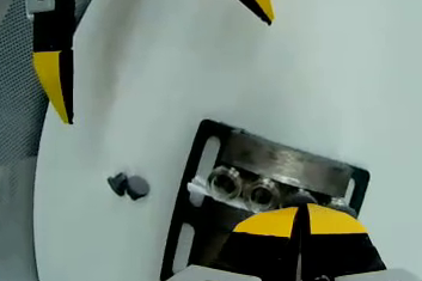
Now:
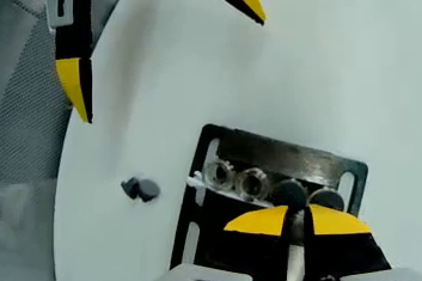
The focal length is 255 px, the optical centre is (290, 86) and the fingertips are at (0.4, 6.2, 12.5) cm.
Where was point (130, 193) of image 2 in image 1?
[117, 190]
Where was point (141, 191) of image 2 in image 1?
[130, 188]
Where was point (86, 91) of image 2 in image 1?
[67, 87]
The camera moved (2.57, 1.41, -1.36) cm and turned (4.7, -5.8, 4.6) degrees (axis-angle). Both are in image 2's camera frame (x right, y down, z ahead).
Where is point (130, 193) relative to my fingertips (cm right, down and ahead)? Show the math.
In image 1: (117, 190)
Lens distortion: too large to triangulate
Estimated depth: about 17.3 cm
Right of the camera: about -13.7 cm
Down from the camera: about 9.1 cm
From the fingertips = (right, down, depth) - fingertips = (-13.7, 9.1, 17.3) - (0.4, 6.2, 12.5) = (-14.1, 2.9, 4.8) cm
Between the fingers? no
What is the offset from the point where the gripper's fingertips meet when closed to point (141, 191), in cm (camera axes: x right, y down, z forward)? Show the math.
In image 1: (130, 188)
Lens distortion: large, but it has little effect on this depth
Corrected for the turn = (130, 188) rotated by (-4.7, 5.8, -4.6) degrees = (168, 218)
Parallax in x = 168 - 141 = 27 px
Pixels from centre = 168 - 290 = -122 px
Depth = (focal length * move right - pixels from centre * move ahead) / parallax = (255 * 2.57 - (-122) * (-1.36)) / 27 = (655.35 - 165.92) / 27 = 489.43 / 27 = 18.1 cm
Right of the camera: about -12.9 cm
Down from the camera: about 9.2 cm
From the fingertips = (right, down, depth) - fingertips = (-12.9, 9.2, 18.1) - (0.4, 6.2, 12.5) = (-13.3, 3.0, 5.6) cm
Between the fingers? no
